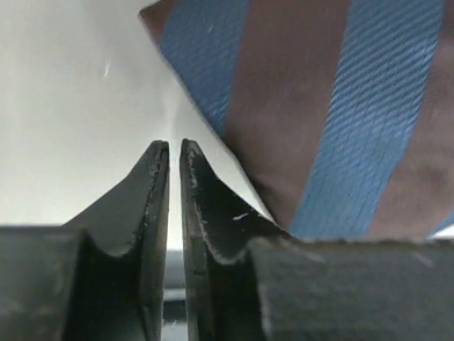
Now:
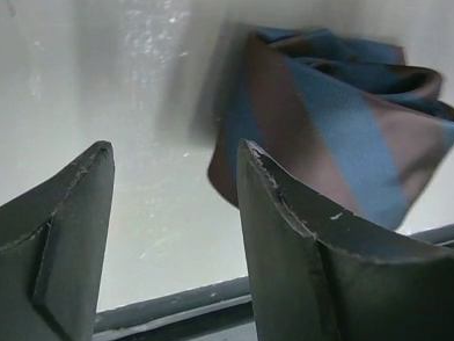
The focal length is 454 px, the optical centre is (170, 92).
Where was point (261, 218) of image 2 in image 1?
on the gripper
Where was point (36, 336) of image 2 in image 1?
on the gripper
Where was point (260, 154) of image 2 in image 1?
on the gripper
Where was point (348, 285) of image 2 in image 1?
on the gripper
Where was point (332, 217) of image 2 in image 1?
on the gripper
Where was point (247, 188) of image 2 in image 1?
on the gripper
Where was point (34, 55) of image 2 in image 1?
out of view
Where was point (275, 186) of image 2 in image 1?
on the gripper
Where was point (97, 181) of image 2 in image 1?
on the gripper
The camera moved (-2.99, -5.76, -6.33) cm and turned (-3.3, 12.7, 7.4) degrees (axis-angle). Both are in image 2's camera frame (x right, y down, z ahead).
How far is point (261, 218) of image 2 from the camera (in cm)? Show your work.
In image 1: it moves with the camera, so can't triangulate
Estimated depth ≈ 10.4 cm
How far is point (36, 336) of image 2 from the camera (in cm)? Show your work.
In image 1: it moves with the camera, so can't triangulate
Estimated depth ≈ 7.2 cm
